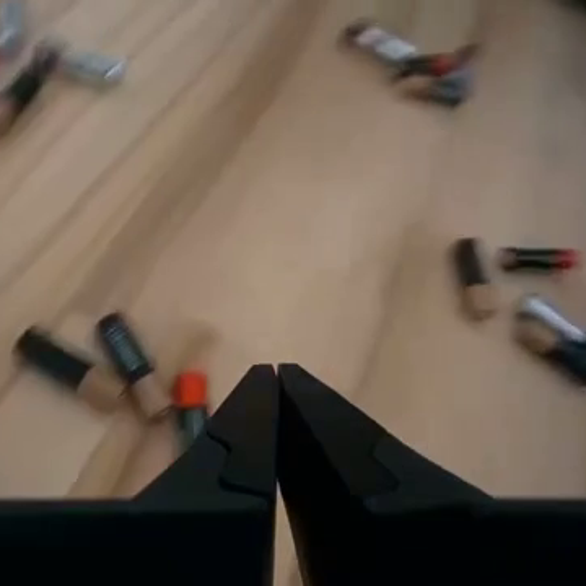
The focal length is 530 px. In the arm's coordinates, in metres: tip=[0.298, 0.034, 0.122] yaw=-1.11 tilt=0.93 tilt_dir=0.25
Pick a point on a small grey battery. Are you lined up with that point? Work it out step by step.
Small grey battery: at (536, 308)
Spot straight below the gripper: (168, 500)
Gap right in the image ≈ 0.199 m
Gap up in the image ≈ 0.108 m
Image right, in the arm's axes = (cos(yaw), sin(yaw)) = (cos(-1.11), sin(-1.11)) = (0.445, -0.896)
Image up, in the arm's axes = (-sin(yaw), cos(yaw)) = (0.896, 0.445)
Move = gap right × image right + gap up × image up = 0.199 × (0.445, -0.896) + 0.108 × (0.896, 0.445) = (0.185, -0.130) m
New position = tip + move = (0.298, 0.034) + (0.185, -0.130) = (0.483, -0.096) m
Length of the move = √(0.185² + (-0.130)²) = 0.226 m
Lined up (within 0.02 m)? 0.226 ≥ 0.02, so no
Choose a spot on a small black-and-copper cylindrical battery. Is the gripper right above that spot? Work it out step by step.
Small black-and-copper cylindrical battery: at (477, 290)
Spot straight below the gripper: (168, 500)
Gap right in the image ≈ 0.161 m
Gap up in the image ≈ 0.113 m
Image right, in the arm's axes = (cos(yaw), sin(yaw)) = (cos(-1.11), sin(-1.11)) = (0.445, -0.896)
Image up, in the arm's axes = (-sin(yaw), cos(yaw)) = (0.896, 0.445)
Move = gap right × image right + gap up × image up = 0.161 × (0.445, -0.896) + 0.113 × (0.896, 0.445) = (0.173, -0.094) m
New position = tip + move = (0.298, 0.034) + (0.173, -0.094) = (0.471, -0.060) m
Length of the move = √(0.173² + (-0.094)²) = 0.197 m
Lined up (within 0.02 m)? 0.197 ≥ 0.02, so no
